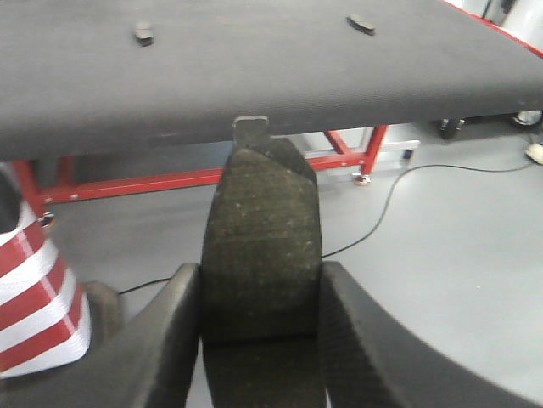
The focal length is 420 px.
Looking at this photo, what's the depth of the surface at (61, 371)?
Close to 98.2 cm.

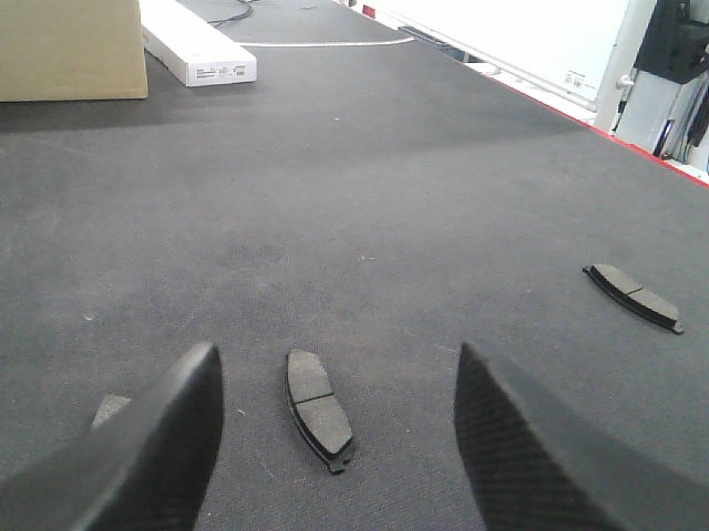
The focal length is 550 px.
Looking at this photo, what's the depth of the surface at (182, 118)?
Close to 88.6 cm.

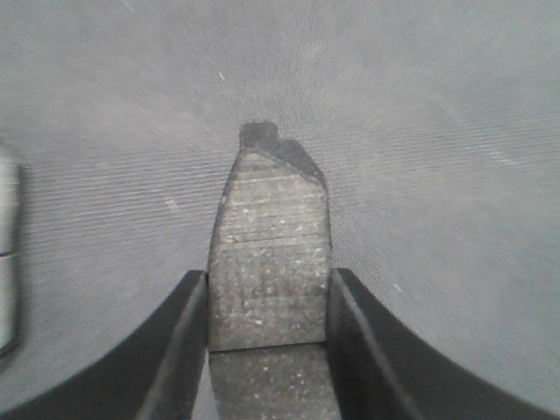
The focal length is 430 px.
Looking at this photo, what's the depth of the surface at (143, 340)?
Close to 8.5 cm.

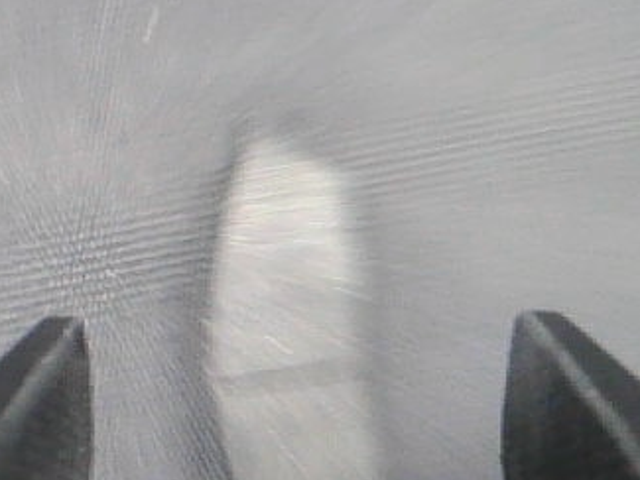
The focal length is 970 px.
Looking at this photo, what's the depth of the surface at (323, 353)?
Close to 22.7 cm.

